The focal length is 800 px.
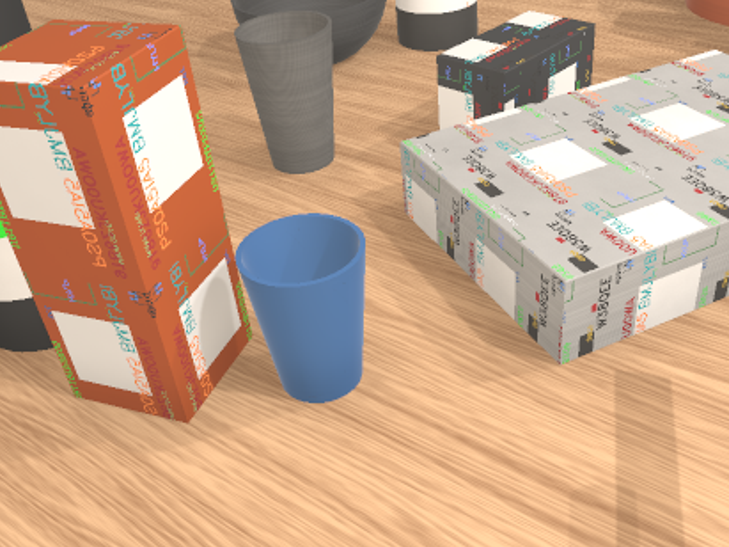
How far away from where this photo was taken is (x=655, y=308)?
0.46 metres

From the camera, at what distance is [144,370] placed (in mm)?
422

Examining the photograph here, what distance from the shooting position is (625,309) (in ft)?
1.46

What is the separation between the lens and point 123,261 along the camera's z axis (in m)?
0.38

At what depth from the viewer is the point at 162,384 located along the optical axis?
42.4 centimetres

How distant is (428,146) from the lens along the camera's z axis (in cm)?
54.9
